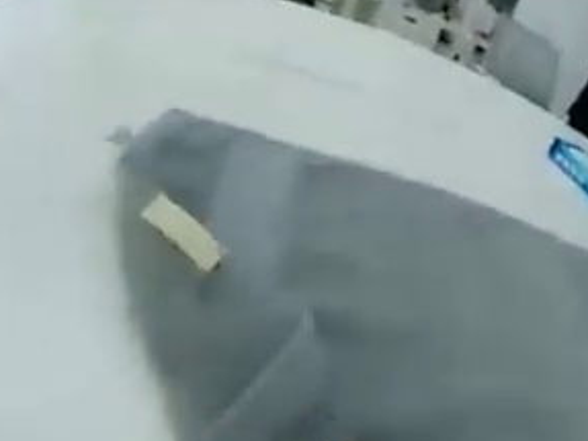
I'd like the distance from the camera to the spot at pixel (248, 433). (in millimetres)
126 mm.
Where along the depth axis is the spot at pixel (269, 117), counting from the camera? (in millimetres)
353 mm.
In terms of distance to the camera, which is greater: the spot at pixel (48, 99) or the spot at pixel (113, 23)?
The spot at pixel (113, 23).
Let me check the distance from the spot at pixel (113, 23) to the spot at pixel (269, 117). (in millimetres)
313 mm.
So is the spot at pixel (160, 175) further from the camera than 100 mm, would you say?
Yes.
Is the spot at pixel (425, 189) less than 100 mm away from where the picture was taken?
No.
